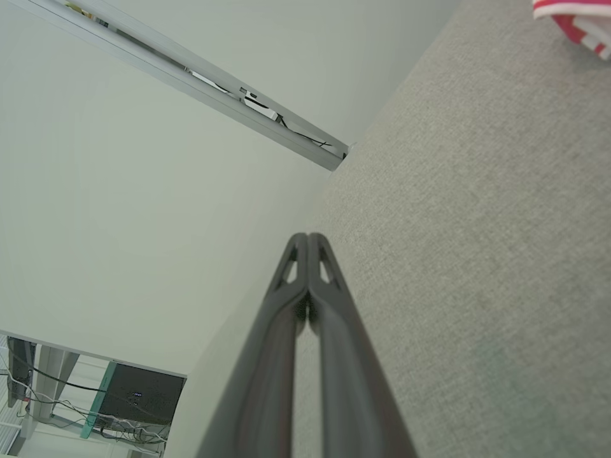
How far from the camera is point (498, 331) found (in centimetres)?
13.7

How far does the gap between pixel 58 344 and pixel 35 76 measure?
84.0cm

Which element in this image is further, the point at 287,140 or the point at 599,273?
the point at 287,140

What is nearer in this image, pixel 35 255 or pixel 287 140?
pixel 287 140

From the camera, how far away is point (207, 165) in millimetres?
695

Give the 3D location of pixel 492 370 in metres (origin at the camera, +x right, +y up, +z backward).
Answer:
(0.081, -0.062, -0.134)

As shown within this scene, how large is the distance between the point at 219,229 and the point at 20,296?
25.50 inches

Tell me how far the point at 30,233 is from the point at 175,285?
37.2cm

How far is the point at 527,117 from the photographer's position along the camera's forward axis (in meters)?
0.166

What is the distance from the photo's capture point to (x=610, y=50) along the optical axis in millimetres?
133

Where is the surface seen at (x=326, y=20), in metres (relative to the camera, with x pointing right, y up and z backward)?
(0.036, 0.371, -0.544)

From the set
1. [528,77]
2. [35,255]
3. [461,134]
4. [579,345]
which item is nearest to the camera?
[579,345]

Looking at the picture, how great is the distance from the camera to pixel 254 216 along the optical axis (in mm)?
780

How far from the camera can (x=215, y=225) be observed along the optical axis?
0.789 metres

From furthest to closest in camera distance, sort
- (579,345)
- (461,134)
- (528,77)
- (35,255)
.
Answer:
1. (35,255)
2. (461,134)
3. (528,77)
4. (579,345)

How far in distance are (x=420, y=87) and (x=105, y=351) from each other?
1233mm

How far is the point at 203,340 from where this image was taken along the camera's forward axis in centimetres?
104.4

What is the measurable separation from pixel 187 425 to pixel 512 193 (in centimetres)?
60.2

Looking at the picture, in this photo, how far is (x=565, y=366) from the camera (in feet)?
0.368

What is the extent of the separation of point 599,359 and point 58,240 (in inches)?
39.52

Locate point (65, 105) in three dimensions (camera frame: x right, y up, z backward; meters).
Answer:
(-0.476, 0.244, -0.609)

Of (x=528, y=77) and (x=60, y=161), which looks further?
(x=60, y=161)

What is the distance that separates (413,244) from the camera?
20.4 cm
